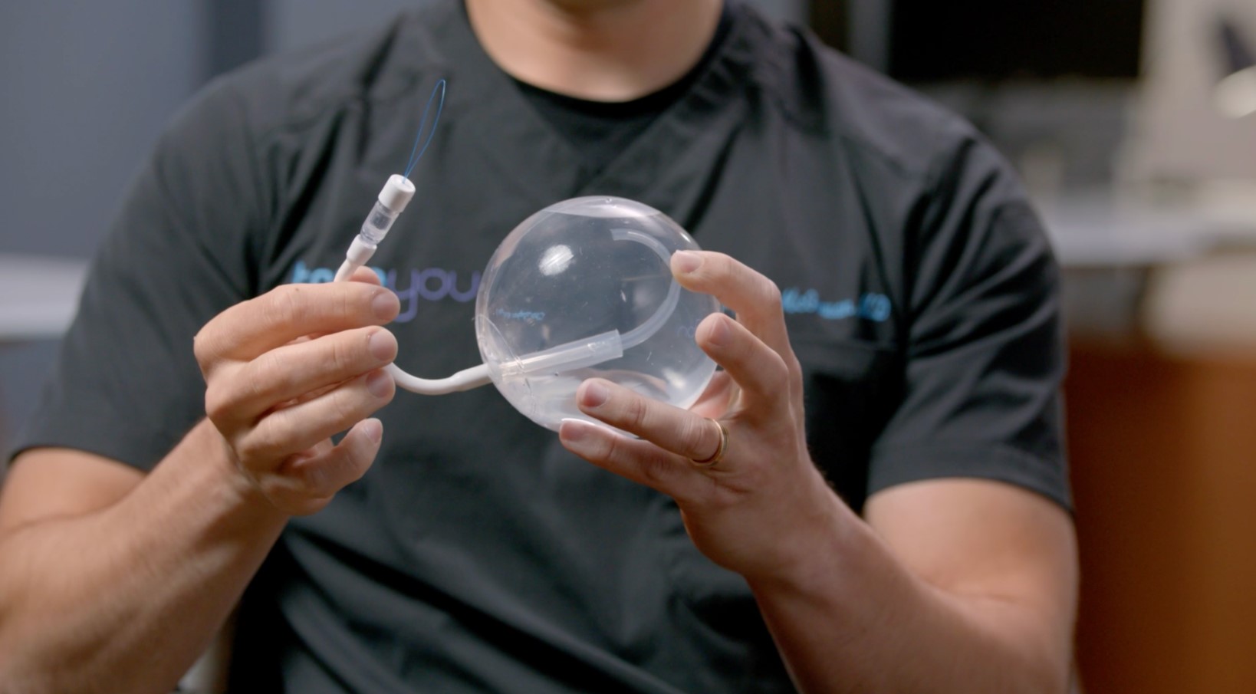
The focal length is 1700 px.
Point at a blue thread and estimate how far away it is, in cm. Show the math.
Pixel: (421, 128)
Endpoints: (407, 177), (444, 80)
Size in the image = sqrt((444 - 407)**2 + (177 - 80)**2) = 104 px
Actual size ~ 4.3 cm
Depth = focal length * actual size / size in the image = 1700 * 4.3 / 104 = 70.3 cm
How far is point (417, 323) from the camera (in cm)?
68.4
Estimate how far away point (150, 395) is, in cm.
67.6
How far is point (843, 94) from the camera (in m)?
0.743
